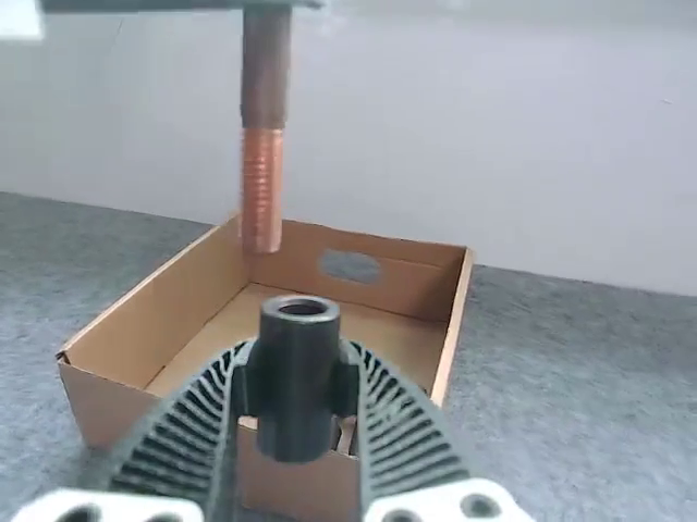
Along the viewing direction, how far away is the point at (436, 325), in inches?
~14.1 in
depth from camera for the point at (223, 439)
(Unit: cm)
~9.0 cm
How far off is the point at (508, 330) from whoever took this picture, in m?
~0.353 m
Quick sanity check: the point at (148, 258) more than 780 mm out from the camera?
nope
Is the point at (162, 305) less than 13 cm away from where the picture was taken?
nope
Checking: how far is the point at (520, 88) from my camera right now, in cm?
~36.9 cm
